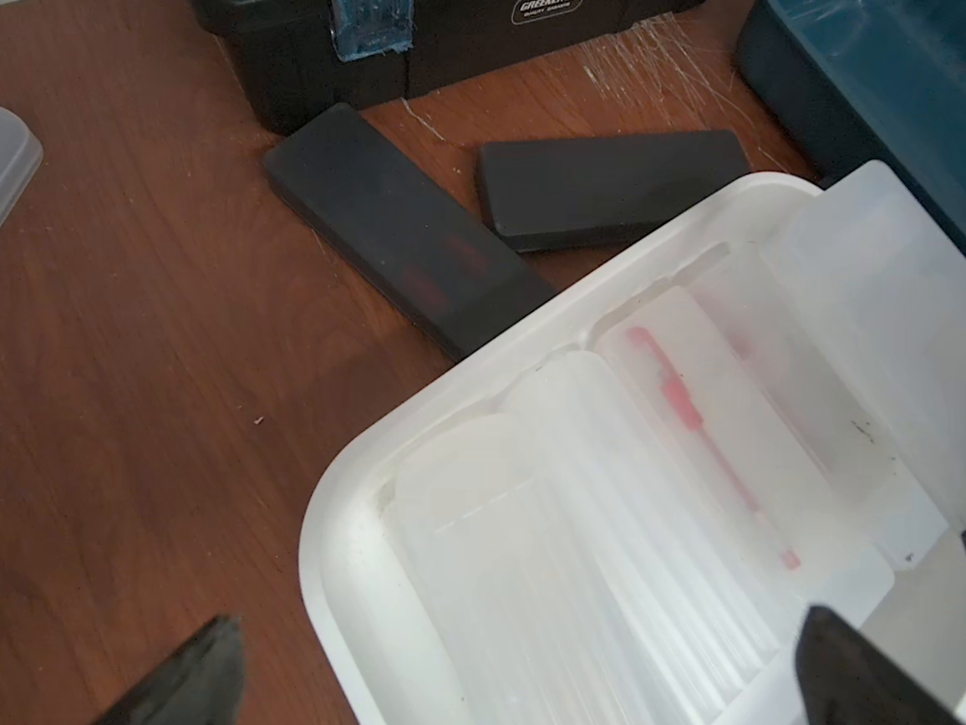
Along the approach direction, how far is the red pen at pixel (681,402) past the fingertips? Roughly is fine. Approximately 0.22 m.
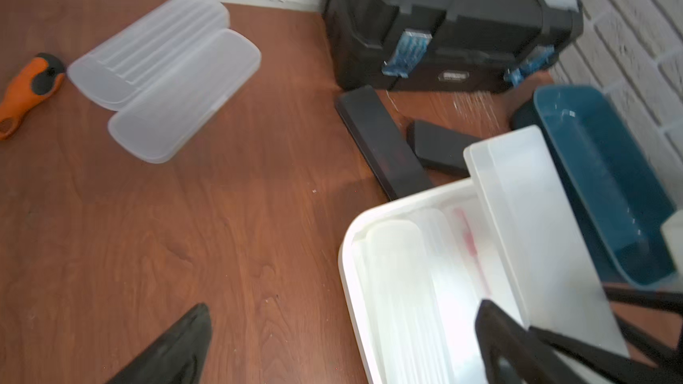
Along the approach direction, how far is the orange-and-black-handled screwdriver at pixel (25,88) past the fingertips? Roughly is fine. Approximately 0.23 m.
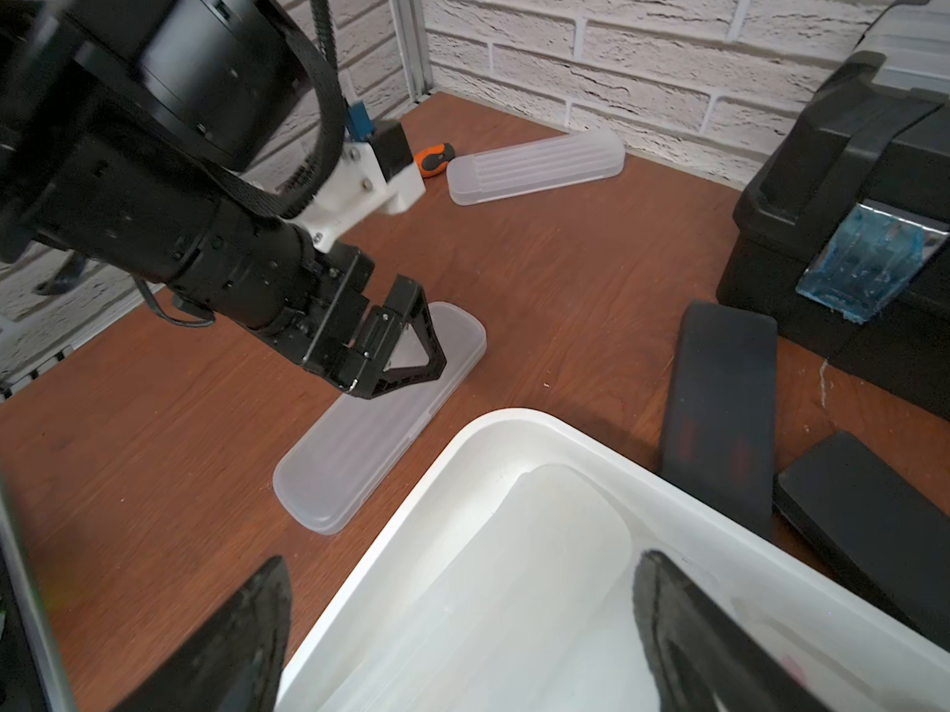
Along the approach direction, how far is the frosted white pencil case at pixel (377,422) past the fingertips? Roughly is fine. Approximately 0.23 m.
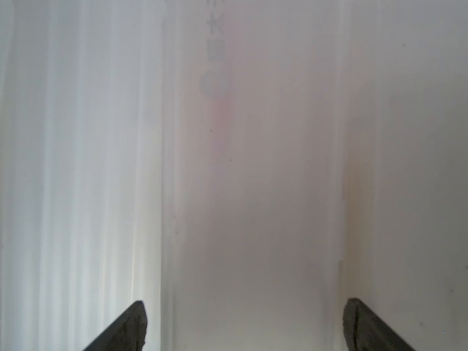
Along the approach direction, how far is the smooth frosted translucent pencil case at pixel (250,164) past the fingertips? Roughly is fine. Approximately 0.03 m.
